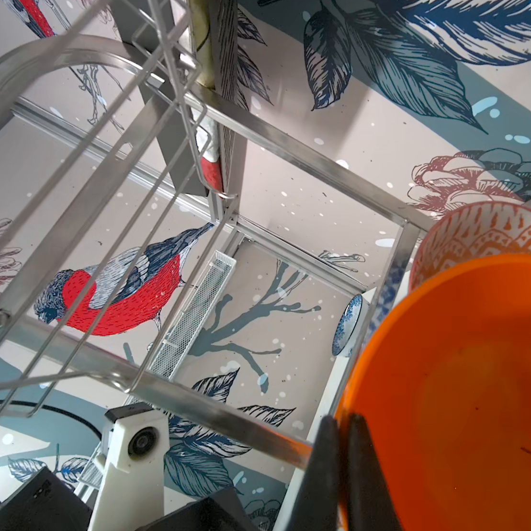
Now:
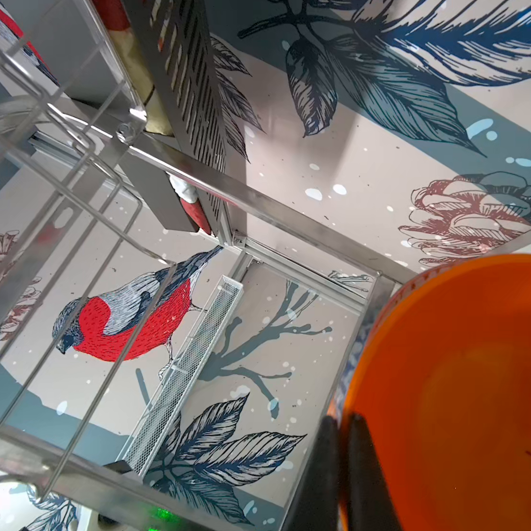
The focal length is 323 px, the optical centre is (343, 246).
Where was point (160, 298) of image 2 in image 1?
[148, 273]
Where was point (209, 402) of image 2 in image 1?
[199, 376]
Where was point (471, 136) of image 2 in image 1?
[476, 113]
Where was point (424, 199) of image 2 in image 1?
[424, 176]
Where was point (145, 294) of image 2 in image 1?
[133, 269]
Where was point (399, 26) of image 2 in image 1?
[420, 3]
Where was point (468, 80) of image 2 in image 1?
[479, 59]
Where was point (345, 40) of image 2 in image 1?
[367, 14]
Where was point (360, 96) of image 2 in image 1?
[374, 71]
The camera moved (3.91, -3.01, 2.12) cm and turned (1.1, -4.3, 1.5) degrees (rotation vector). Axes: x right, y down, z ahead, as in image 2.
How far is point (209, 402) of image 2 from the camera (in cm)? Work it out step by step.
Same point in image 1: (199, 376)
Lens distortion: small, but non-square pixels can throw off triangulation
Depth by eye ≈ 74.0 cm
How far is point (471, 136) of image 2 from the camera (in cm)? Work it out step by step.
Same point in image 1: (476, 113)
Lens distortion: small, but non-square pixels can throw off triangulation
Depth by eye ≈ 32.0 cm
